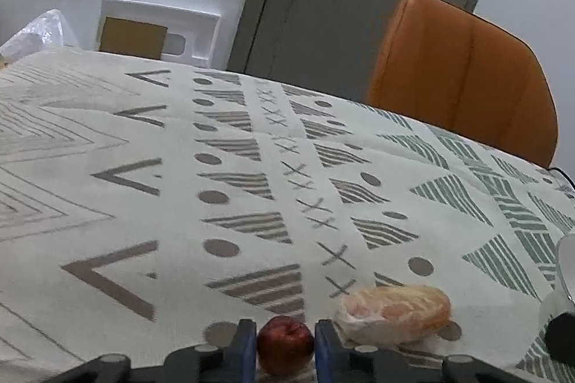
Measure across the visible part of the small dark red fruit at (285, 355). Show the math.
Physical size ~ 2.2 cm
Opposite edges: (285, 315), (285, 378)
Apparent size = 378 - 315 = 63 px
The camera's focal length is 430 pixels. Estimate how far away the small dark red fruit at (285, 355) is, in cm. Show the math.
Depth = focal length * physical size / apparent size = 430 * 2.2 / 63 = 15.0 cm
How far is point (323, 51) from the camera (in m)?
1.559
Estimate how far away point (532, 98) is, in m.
0.744
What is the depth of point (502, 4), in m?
1.318
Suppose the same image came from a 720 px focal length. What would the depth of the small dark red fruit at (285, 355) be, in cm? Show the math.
Depth = focal length * physical size / apparent size = 720 * 2.2 / 63 = 25.1 cm
